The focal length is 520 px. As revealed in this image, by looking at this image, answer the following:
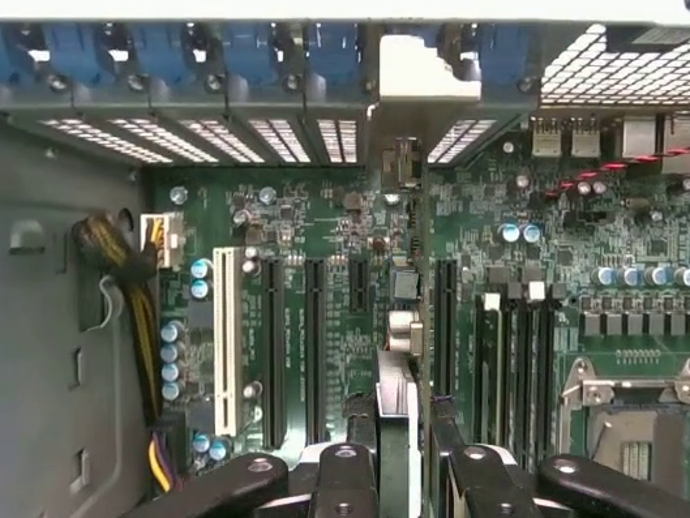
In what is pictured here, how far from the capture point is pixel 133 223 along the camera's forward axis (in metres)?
0.238

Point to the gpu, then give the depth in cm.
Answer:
(398, 399), 13.9 cm

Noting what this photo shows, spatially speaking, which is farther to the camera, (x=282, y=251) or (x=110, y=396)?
(x=282, y=251)

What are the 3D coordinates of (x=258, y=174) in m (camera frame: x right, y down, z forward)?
(-0.040, -0.040, 0.245)

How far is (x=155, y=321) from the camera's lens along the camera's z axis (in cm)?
24.2

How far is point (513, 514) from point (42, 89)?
0.482 feet

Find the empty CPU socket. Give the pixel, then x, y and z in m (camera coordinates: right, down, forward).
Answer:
(639, 422), at (0.143, 0.079, 0.240)

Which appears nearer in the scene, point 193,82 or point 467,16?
point 467,16

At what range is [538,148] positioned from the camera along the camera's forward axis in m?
0.224

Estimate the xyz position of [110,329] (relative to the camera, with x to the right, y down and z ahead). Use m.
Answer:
(-0.097, 0.029, 0.216)

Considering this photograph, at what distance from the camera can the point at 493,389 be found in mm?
242

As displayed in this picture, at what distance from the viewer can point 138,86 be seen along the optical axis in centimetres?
13.6

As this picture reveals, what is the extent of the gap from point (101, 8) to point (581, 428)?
25.2cm

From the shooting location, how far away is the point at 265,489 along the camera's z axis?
9.5cm

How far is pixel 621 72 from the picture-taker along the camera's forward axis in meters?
0.161

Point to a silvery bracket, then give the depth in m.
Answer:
(428, 73), 0.116 m

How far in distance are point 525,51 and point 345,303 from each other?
15.1 cm

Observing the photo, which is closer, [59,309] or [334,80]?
[334,80]

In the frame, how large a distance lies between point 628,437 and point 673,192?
0.396ft

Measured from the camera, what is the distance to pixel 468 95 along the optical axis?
4.55 inches
